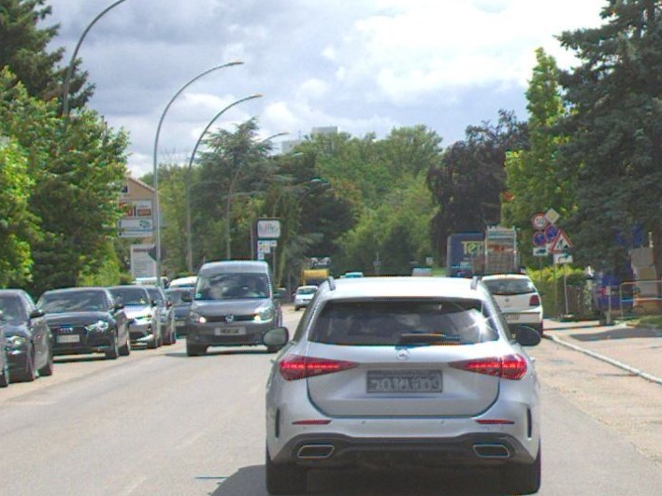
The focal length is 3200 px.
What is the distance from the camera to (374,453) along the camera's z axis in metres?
19.9

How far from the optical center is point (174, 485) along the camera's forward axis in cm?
2204

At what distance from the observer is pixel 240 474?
75.8 feet

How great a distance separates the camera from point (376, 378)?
19900 millimetres

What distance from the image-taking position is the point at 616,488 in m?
21.3

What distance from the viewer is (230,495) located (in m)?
21.2
